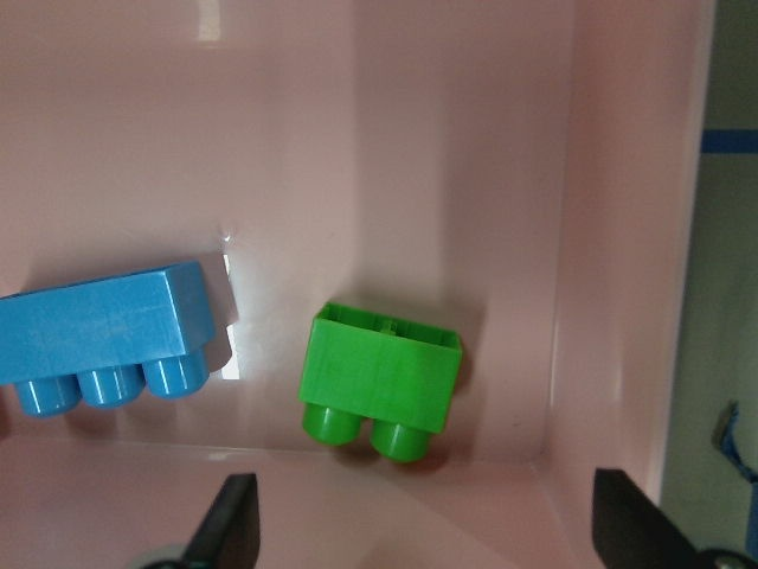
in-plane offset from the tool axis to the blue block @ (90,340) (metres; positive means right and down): (-0.137, -0.028)
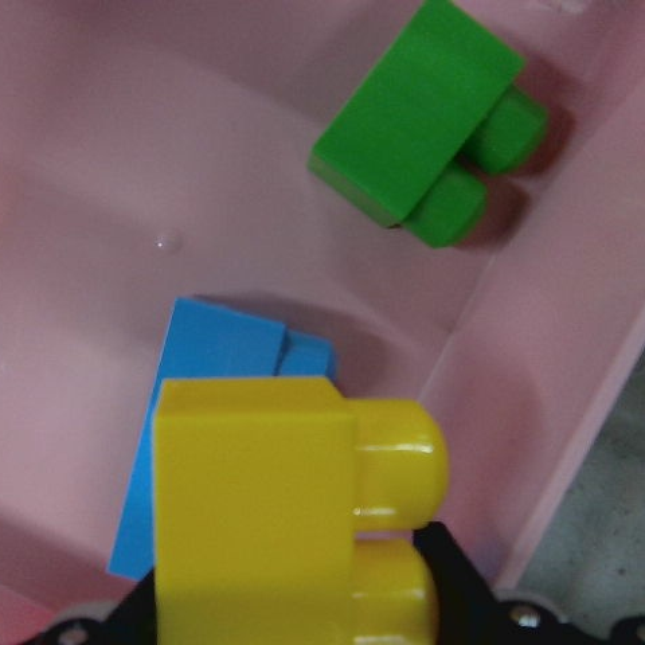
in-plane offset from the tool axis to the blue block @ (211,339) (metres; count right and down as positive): (-0.030, -0.048)
